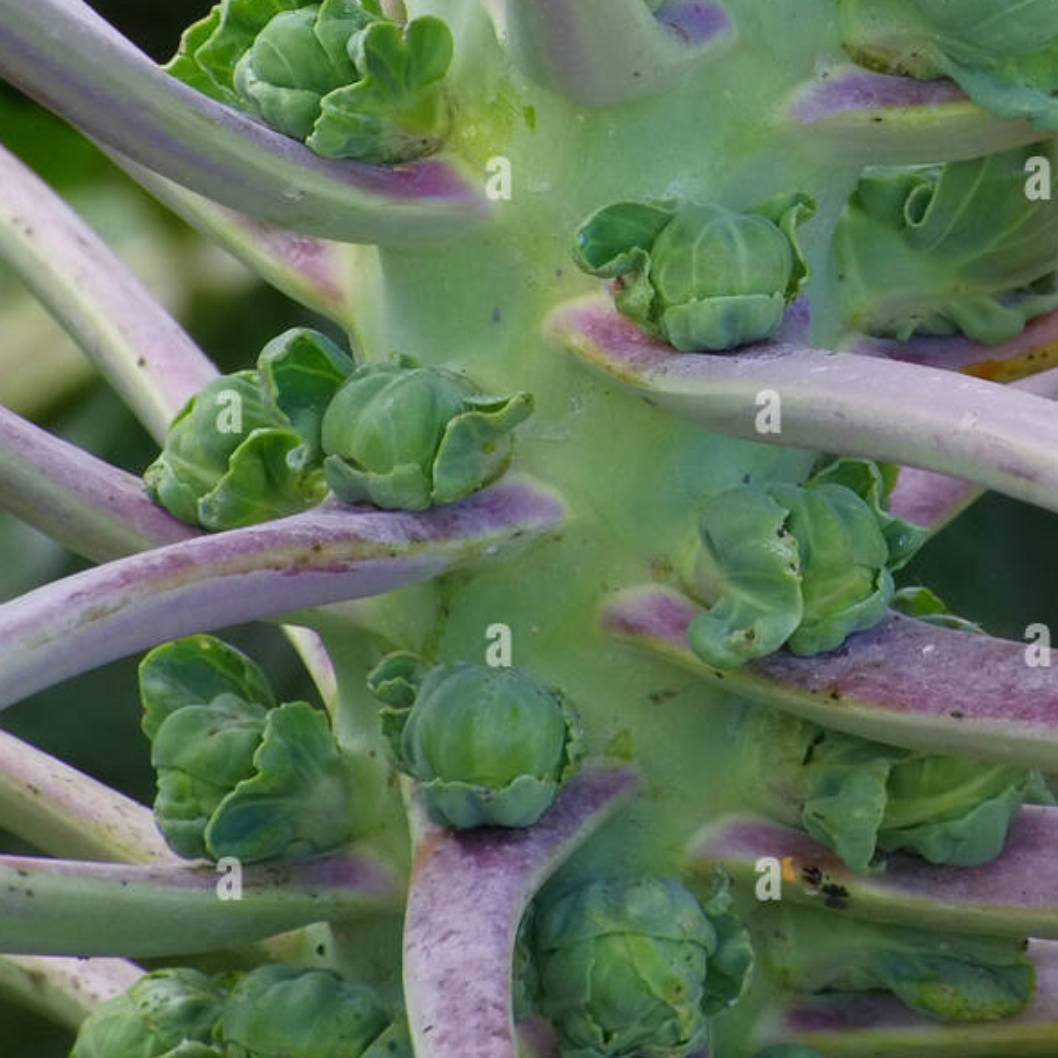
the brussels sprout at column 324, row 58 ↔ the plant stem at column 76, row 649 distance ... 6.5cm
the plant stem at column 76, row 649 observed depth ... 32.0cm
